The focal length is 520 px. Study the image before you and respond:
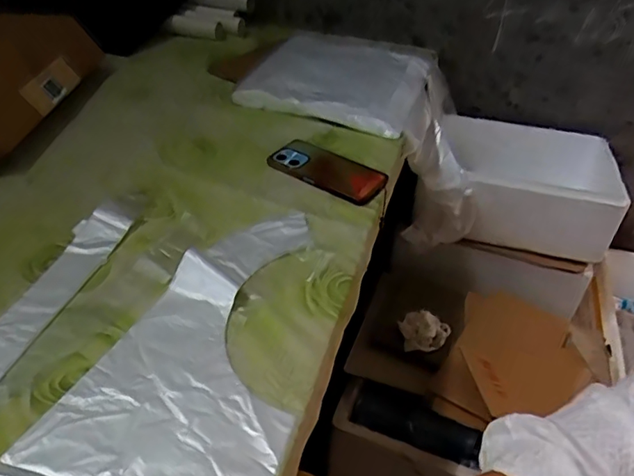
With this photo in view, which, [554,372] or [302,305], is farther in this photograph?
[554,372]

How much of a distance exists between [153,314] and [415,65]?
68.0cm

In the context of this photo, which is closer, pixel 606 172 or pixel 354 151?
pixel 354 151

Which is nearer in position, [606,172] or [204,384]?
[204,384]

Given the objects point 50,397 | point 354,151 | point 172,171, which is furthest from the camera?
point 354,151

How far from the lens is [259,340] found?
1.633 feet

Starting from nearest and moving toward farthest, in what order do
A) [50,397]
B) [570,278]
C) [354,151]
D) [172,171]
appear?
[50,397] → [172,171] → [354,151] → [570,278]

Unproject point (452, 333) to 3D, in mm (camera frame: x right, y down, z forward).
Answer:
(247, 174, 937)

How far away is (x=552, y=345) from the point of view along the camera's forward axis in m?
0.939

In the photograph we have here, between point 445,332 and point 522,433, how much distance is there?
0.545 m

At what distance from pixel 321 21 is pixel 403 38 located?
0.177m

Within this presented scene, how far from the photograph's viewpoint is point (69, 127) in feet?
2.522

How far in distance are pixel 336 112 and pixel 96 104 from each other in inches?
15.00

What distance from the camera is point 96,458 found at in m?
0.405

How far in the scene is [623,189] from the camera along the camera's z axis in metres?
1.179

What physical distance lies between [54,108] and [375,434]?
28.27 inches

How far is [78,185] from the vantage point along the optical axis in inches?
26.46

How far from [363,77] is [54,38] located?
0.488 meters

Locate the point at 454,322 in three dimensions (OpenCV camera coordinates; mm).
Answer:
(253, 155, 944)

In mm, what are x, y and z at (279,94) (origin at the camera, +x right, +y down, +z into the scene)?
(-59, -228, 824)

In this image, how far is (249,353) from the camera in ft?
1.591

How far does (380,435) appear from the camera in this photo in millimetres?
851

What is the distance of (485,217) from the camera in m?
1.029
